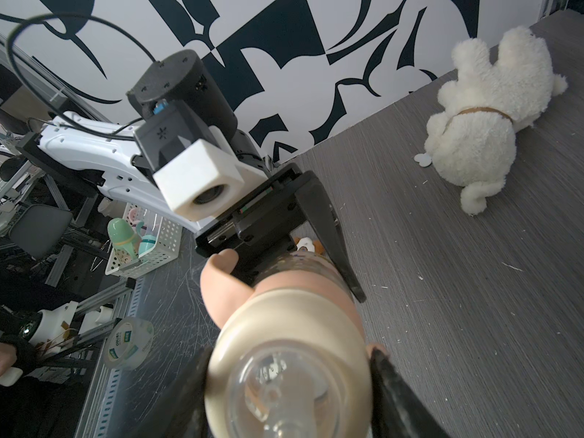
Input: Estimate the camera's range to the spot at (149, 266). Measure in inches. Reply in plain English.
Output: Maybe 28.9 inches.
Input: What's the range from the camera to the spot at (77, 150) (inches)? Reply in plain English.
Output: It's about 13.2 inches away.
Input: How far from the camera would you say the spot at (271, 112) is (inches)? Reply in plain English.
Output: The depth is 26.3 inches.
Input: Next, the distance between the spot at (149, 266) and the spot at (77, 150). Measure in inches. Reply in plain English.
Output: ~18.7 inches
